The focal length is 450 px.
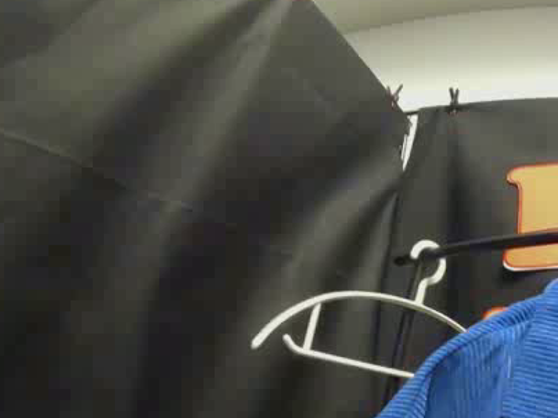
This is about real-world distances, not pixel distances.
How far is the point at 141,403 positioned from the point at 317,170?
1.969 feet

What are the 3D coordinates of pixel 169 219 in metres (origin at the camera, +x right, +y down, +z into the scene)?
(-0.172, 0.008, 0.680)

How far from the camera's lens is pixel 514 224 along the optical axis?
86.0cm

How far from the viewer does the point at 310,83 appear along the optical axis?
0.929 meters

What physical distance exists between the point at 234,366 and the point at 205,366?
64 millimetres

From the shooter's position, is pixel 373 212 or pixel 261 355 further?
pixel 373 212

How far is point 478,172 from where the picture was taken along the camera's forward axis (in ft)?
3.291

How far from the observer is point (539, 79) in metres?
1.567

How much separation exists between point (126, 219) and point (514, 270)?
74.1 cm

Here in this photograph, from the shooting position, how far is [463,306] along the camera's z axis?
2.806 feet

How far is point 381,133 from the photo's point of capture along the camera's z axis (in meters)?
1.124

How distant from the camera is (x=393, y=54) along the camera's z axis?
2.098 metres

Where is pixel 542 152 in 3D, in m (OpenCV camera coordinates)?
(0.589, -0.179, 0.910)

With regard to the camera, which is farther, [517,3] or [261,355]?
[517,3]

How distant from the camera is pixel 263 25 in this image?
2.722 ft

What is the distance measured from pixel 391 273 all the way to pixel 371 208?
0.615 feet

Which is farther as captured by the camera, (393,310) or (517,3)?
(517,3)

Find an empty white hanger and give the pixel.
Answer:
[339,309]
